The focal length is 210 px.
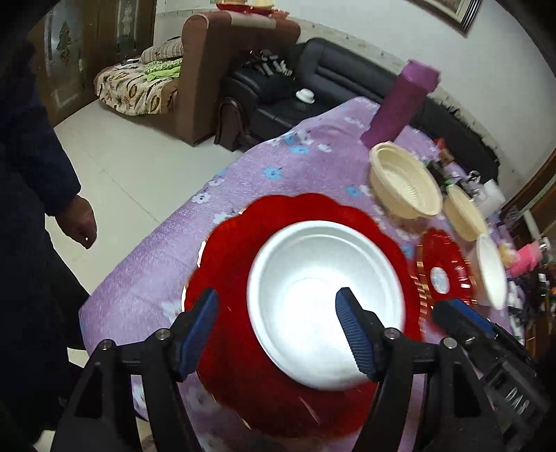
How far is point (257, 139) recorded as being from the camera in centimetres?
119.5

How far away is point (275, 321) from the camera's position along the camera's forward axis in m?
0.163

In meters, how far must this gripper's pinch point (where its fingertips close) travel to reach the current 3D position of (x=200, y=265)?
0.053

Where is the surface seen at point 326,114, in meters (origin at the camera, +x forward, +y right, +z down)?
(0.398, 0.104, -0.255)

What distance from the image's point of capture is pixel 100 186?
1.002 m

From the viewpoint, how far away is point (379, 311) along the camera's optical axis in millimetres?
164

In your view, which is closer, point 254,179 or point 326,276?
point 326,276

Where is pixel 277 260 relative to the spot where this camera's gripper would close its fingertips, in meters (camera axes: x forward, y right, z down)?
(0.031, 0.000, -0.015)

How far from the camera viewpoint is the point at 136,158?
3.829 ft

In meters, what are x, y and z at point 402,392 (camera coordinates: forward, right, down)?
(0.043, 0.038, 0.048)

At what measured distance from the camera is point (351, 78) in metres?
1.120

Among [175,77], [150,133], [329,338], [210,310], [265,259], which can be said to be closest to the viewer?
[210,310]

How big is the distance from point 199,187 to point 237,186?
1057 millimetres

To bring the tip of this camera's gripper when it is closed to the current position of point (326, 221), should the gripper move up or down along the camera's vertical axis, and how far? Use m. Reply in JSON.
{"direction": "up", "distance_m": 0.046}

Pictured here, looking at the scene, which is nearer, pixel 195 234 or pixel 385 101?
pixel 195 234

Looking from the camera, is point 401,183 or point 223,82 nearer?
point 401,183

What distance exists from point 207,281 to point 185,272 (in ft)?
0.138

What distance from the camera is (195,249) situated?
0.588 ft

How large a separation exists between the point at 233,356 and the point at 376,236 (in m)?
0.165

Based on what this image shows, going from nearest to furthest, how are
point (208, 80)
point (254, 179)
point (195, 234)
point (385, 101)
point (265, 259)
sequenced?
1. point (265, 259)
2. point (195, 234)
3. point (254, 179)
4. point (385, 101)
5. point (208, 80)

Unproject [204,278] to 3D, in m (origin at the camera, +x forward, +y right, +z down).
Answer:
(0.134, -0.049, 0.030)

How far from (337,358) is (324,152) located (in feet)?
0.898

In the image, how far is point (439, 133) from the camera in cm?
103.0

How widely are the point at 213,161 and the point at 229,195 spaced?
1215 mm

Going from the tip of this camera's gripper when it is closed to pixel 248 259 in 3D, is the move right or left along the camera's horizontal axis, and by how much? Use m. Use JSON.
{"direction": "left", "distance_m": 0.023}

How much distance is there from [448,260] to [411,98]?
28.5cm

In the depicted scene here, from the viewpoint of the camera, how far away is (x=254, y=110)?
1072mm
